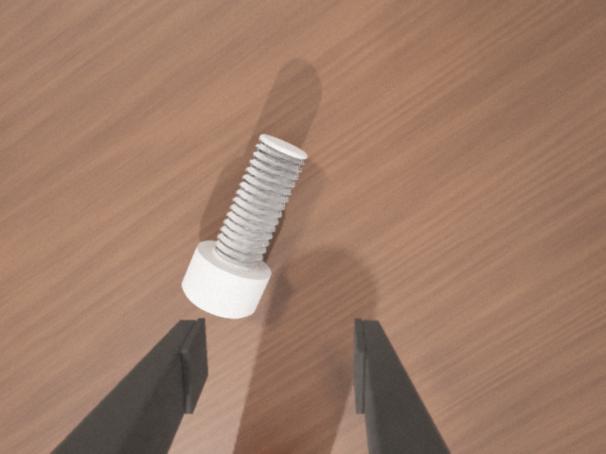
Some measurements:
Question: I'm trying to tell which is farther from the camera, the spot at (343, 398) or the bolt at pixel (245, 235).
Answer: the spot at (343, 398)

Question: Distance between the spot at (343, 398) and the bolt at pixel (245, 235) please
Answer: around 7.7 cm

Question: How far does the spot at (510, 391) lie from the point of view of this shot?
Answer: around 19.5 cm

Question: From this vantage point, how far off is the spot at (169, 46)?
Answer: around 16.9 cm

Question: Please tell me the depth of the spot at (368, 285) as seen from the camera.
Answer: around 18.7 cm

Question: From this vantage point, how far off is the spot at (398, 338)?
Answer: around 19.1 cm

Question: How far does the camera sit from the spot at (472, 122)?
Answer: around 17.1 cm

